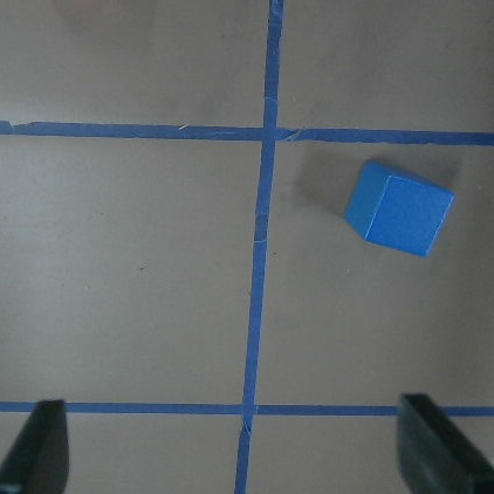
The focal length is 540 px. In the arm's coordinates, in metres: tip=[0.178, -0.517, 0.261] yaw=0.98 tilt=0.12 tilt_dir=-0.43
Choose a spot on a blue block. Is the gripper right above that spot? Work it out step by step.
Blue block: pixel (398, 210)
Spot straight below the gripper: (197, 211)
Gap right in the image ≈ 0.134 m
Gap up in the image ≈ 0.010 m
Image right, in the arm's axes = (cos(yaw), sin(yaw)) = (cos(0.98), sin(0.98)) = (0.557, 0.830)
Image up, in the arm's axes = (-sin(yaw), cos(yaw)) = (-0.830, 0.557)
Move = gap right · image right + gap up · image up = 0.134 · (0.557, 0.830) + 0.010 · (-0.830, 0.557) = (0.066, 0.117) m
Goal = tip + move = (0.178, -0.517) + (0.066, 0.117) = (0.244, -0.400) m
Distance to move = √(0.066² + 0.117²) = 0.134 m
Lined up (within 0.02 m)? 0.134 ≥ 0.02, so no
